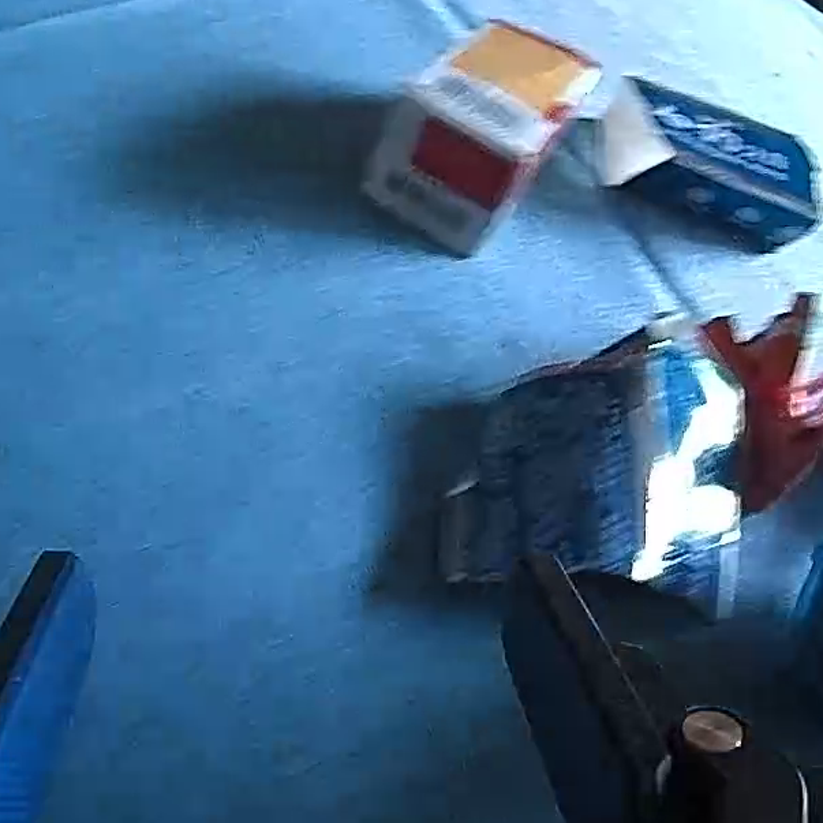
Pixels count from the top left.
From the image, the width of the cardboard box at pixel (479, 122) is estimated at 0.047 m.
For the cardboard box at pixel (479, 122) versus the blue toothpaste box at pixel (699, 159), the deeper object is the blue toothpaste box.
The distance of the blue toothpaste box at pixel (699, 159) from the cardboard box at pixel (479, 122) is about 0.107 m.
